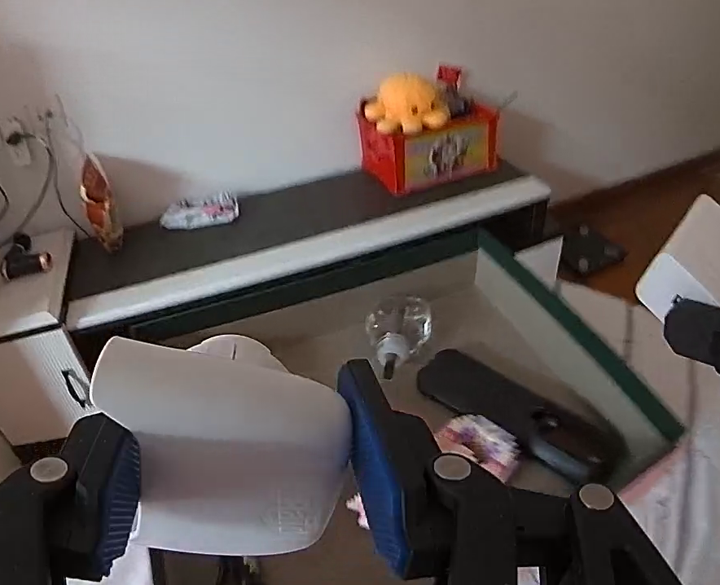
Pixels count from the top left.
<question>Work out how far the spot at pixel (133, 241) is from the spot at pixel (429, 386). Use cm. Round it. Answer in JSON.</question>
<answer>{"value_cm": 99}</answer>
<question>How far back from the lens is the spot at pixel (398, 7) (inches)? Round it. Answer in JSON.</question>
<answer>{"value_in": 46}</answer>
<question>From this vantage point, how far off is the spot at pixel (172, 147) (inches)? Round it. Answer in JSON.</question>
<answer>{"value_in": 44}</answer>
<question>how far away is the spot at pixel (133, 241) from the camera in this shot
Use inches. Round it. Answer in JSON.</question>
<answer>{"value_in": 44}</answer>
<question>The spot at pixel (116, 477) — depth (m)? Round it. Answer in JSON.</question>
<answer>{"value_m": 0.07}</answer>
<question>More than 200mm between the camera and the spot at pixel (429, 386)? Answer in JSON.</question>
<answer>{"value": true}</answer>
